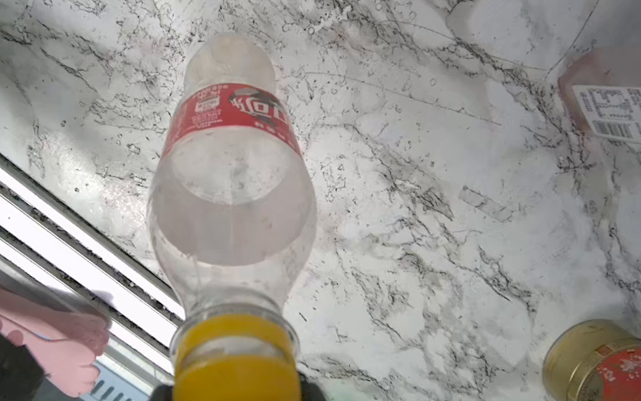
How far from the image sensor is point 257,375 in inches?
2.97

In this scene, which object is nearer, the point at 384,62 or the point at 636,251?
the point at 384,62

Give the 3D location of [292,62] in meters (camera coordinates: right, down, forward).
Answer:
(-0.024, -0.100, 0.302)

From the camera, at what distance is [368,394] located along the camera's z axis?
414mm

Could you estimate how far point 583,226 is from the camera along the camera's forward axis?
42.8cm

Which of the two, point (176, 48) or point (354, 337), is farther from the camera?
point (354, 337)

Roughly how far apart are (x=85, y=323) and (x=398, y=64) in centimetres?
31.8

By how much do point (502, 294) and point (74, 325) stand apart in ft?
1.290

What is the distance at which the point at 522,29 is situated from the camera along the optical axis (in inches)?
13.90

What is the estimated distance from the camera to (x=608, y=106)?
34.6cm

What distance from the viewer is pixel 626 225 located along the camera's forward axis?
442 mm

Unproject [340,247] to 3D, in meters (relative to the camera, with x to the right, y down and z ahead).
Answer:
(0.014, 0.038, 0.359)

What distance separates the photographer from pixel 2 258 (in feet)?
0.900

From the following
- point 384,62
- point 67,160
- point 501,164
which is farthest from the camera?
point 501,164

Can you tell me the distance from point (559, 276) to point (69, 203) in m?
0.460

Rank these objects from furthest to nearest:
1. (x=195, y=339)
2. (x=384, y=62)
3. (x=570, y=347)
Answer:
(x=570, y=347)
(x=384, y=62)
(x=195, y=339)

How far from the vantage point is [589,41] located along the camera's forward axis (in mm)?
374

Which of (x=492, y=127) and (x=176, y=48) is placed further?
(x=492, y=127)

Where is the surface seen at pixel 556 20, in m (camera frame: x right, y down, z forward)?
(0.187, -0.138, 0.360)

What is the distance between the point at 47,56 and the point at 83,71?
0.026 meters

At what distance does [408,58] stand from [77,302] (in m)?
0.334

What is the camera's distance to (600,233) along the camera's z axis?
0.436 metres

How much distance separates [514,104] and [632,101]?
73 millimetres
